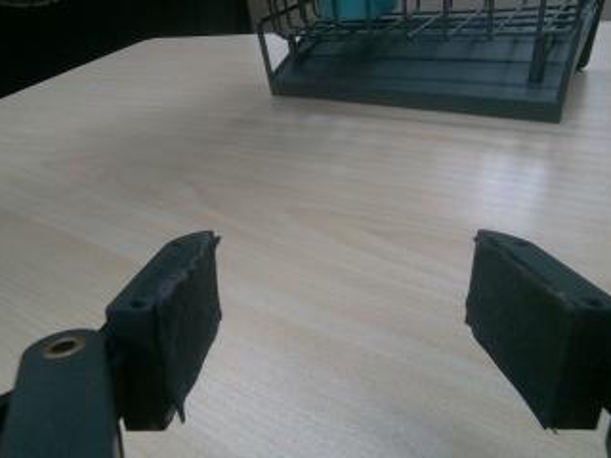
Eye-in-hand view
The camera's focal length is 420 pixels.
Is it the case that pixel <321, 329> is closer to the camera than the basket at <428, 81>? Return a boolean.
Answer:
true
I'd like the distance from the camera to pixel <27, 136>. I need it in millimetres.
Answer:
~402mm
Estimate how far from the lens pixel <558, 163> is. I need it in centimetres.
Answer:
~21.7cm
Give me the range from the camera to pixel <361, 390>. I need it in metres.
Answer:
~0.138m
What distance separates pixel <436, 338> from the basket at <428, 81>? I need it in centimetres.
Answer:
~20.5cm
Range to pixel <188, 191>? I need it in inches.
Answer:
~10.3in
